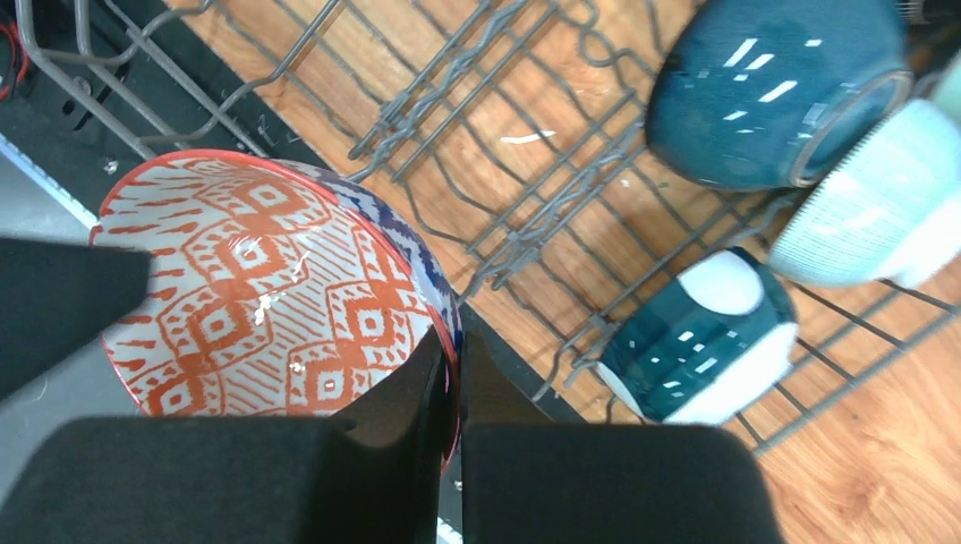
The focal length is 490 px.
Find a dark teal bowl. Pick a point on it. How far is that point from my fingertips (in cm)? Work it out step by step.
Where the fingertips would meet: pixel (456, 333), depth ≈ 14.9 cm
Dark teal bowl: pixel (785, 76), depth ≈ 20.1 cm
Forward = object depth - fingertip depth = 20.1 - 14.9 = 5.2 cm
Right of the fingertips ≈ 13.5 cm
Down from the fingertips ≈ -10.0 cm
Straight-line distance = sqrt(forward^2 + right^2 + down^2) = sqrt(5.2^2 + 13.5^2 + (-10.0)^2) = 17.6 cm
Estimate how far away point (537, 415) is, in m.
0.08
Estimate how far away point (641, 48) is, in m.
0.30
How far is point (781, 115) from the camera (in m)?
0.21
